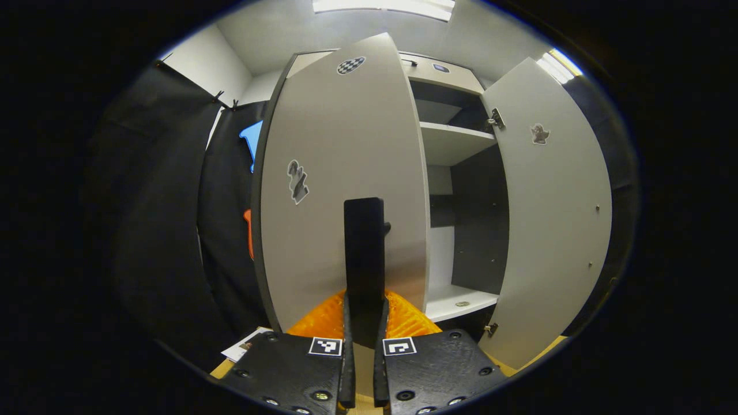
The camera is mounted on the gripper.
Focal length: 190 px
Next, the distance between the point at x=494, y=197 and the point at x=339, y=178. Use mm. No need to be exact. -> 373 mm
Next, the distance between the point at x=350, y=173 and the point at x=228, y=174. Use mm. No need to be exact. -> 750 mm
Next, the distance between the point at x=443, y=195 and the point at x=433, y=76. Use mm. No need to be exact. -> 410 mm
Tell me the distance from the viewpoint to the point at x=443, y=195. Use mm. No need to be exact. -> 566 mm
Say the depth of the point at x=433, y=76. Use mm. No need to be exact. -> 295 mm
